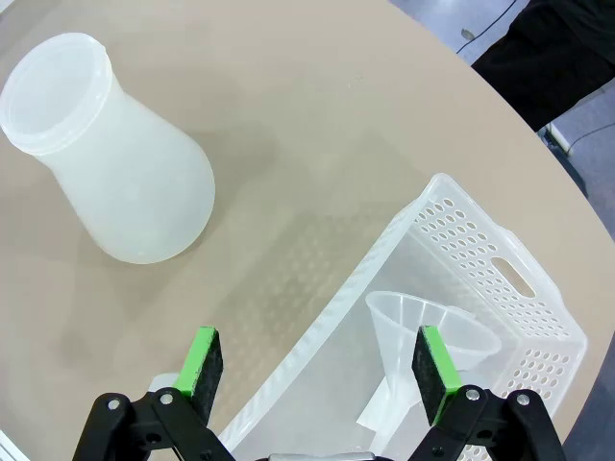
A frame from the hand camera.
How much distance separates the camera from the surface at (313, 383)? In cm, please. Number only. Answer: 25.4
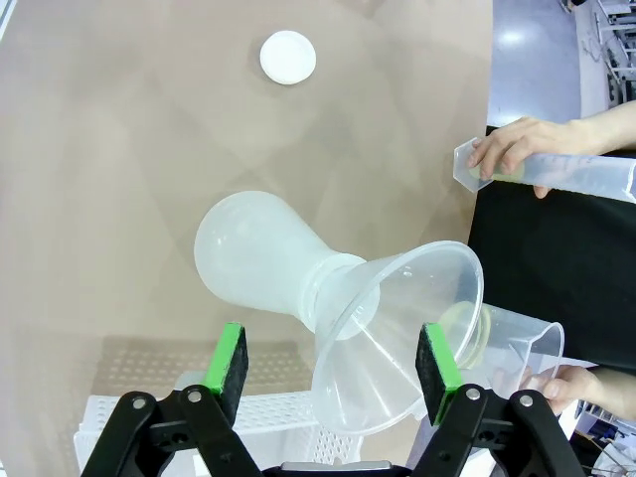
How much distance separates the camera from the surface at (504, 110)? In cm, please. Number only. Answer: 176.7
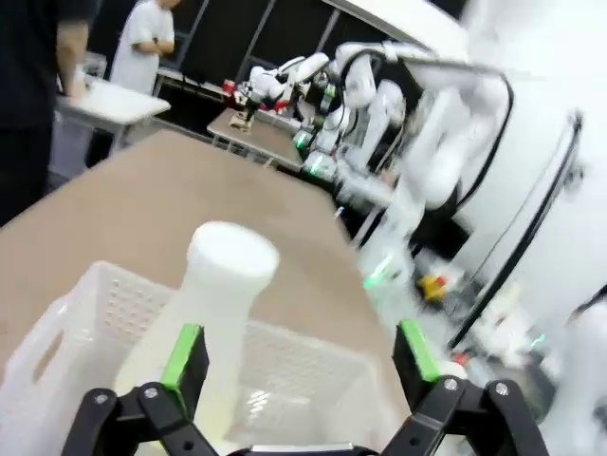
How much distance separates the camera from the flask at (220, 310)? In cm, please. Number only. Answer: 19.0
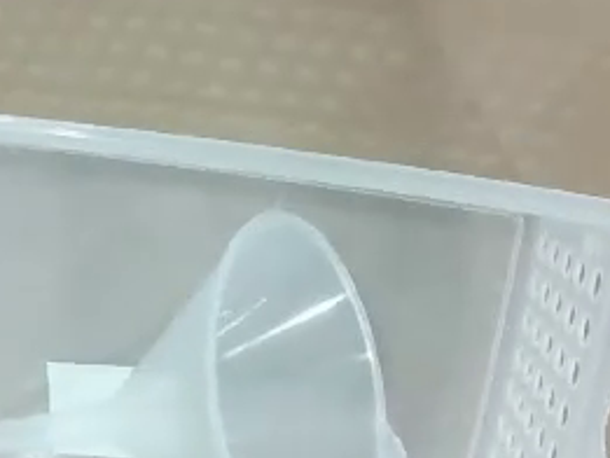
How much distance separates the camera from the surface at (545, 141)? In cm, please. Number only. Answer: 26.1
